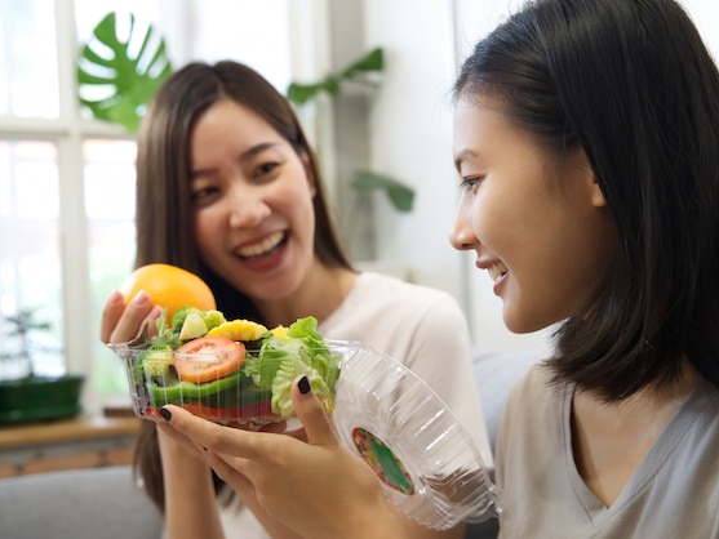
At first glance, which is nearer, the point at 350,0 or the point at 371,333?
the point at 371,333

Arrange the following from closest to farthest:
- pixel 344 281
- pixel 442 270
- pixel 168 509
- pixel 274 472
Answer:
pixel 274 472, pixel 168 509, pixel 344 281, pixel 442 270

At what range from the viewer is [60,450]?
223 centimetres

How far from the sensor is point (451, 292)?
232 cm

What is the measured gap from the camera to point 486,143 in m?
0.85

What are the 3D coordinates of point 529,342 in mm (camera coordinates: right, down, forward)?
(398, 170, 1831)

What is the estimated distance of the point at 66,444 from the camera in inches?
87.8

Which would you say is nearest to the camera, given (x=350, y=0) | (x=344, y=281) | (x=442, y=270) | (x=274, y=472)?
(x=274, y=472)

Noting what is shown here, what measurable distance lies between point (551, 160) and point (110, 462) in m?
1.85

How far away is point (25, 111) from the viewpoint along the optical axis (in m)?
2.66

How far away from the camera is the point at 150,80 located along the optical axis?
255 centimetres

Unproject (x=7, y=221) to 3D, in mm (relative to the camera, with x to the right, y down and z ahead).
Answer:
(-1171, -161, 2608)

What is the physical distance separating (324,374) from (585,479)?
0.36 meters

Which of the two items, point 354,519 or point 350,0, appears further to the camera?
point 350,0

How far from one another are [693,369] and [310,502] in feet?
1.39

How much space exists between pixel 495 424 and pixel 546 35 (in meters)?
0.75

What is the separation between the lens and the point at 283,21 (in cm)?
285

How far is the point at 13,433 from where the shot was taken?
2.17 m

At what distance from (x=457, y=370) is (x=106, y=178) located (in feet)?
6.19

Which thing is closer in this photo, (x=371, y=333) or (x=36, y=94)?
(x=371, y=333)

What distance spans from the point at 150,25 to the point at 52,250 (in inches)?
32.6

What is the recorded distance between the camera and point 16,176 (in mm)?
2640

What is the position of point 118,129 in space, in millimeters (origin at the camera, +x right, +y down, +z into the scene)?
(-838, -486, 2725)
